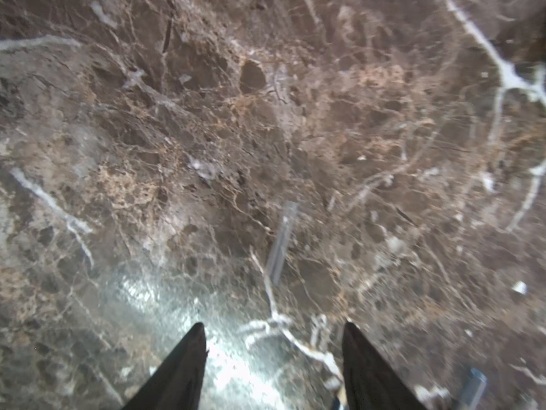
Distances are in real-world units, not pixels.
* **Euclidean distance point x=172, y=206 to point x=476, y=241:** 208 mm
* **farther one between point x=476, y=241 and point x=172, y=206:** point x=476, y=241
* **point x=162, y=167 depth (from camera):** 130 mm
* **point x=68, y=290 camera range:** 127 mm
* **depth reading for point x=438, y=368:** 168 mm
* **dist point x=162, y=167 to point x=81, y=171:** 42 mm
* **point x=81, y=171 z distance from camera:** 124 mm
* **line length point x=438, y=368 to point x=68, y=290:** 247 mm
